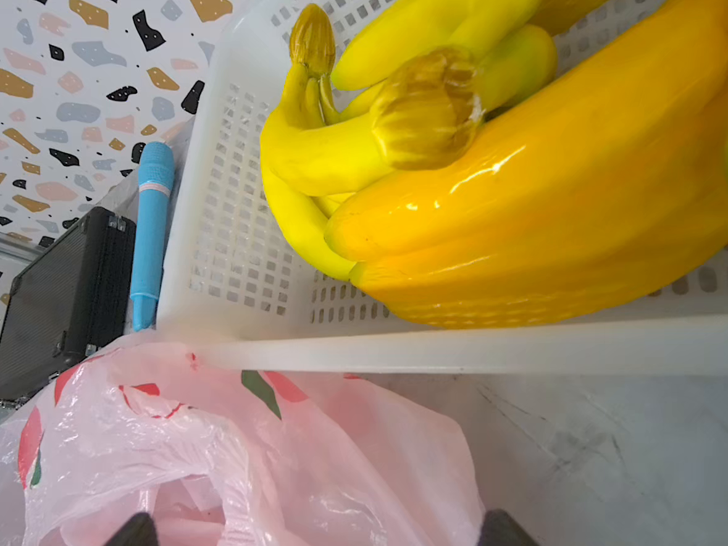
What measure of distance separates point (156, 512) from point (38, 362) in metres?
0.445

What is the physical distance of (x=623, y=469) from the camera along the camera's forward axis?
197mm

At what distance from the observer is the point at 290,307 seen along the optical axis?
1.020ft

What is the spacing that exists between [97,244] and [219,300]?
0.337 meters

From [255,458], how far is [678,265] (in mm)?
191

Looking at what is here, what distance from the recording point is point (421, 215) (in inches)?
7.29

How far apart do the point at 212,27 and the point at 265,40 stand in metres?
0.210

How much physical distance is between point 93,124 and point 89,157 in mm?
71

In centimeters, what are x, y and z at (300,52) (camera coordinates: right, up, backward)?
(-4.6, 14.2, -29.3)

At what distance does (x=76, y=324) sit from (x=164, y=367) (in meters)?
0.349

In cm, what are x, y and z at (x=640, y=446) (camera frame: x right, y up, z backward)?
(12.2, -7.3, -19.6)

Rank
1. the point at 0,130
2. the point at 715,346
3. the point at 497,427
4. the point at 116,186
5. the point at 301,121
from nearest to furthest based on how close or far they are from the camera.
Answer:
the point at 715,346
the point at 497,427
the point at 301,121
the point at 0,130
the point at 116,186

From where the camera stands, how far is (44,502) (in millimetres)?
178

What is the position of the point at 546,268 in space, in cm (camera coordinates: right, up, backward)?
(7.6, 0.1, -18.5)

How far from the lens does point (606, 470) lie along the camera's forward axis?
20.0 cm

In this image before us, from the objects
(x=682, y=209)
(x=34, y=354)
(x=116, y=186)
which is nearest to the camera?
(x=682, y=209)

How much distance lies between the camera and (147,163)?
50.8 centimetres

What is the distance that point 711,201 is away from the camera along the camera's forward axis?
170 millimetres

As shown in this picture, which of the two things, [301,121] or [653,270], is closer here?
[653,270]

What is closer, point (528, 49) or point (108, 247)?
point (528, 49)

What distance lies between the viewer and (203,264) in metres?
0.275

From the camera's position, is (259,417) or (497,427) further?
(497,427)

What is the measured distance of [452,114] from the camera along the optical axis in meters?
0.146
